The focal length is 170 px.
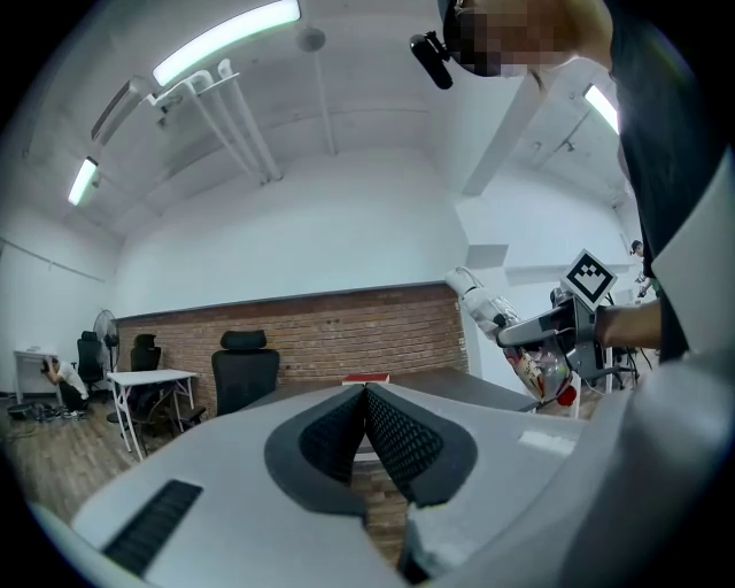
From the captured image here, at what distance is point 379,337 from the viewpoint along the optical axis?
1.418m

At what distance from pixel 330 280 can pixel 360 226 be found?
555 millimetres

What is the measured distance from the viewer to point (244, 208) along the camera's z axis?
1.594 m

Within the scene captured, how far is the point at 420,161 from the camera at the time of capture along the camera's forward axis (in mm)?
1675

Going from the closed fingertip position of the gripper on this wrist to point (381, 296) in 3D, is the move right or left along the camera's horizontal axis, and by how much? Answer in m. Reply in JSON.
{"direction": "right", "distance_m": 0.121}

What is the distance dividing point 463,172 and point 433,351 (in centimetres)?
158.6

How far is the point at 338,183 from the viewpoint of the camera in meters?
1.609

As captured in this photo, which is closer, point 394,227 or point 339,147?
point 394,227

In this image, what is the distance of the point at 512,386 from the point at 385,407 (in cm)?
170.8

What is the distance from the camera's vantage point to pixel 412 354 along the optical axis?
1379 mm

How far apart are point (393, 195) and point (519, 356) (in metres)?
1.720

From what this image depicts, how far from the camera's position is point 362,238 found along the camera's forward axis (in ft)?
4.778

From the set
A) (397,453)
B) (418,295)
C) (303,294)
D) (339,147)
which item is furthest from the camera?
(339,147)

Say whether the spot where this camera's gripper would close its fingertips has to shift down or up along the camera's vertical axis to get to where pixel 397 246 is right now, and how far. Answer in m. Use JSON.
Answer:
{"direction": "up", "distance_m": 0.473}

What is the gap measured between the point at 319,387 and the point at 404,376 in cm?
58.6

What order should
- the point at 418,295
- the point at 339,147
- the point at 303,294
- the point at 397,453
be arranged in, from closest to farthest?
the point at 397,453
the point at 303,294
the point at 418,295
the point at 339,147

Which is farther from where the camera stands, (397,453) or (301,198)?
(301,198)

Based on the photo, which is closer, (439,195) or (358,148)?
(439,195)

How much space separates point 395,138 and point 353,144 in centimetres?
50.4

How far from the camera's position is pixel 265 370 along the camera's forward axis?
1.170 meters

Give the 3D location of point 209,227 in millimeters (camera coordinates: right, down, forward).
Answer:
(-1857, -802, 1561)

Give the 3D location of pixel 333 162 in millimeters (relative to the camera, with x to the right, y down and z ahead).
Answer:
(-380, -1530, 1691)

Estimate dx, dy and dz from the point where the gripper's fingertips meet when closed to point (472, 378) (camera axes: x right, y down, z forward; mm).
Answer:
(589, 416, 730)

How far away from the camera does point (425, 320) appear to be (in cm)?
143.7

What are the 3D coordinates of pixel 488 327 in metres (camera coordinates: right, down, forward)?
(0.200, 0.053, 0.249)

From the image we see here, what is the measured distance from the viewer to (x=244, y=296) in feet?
4.527

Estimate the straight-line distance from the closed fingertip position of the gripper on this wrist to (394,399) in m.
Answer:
0.026
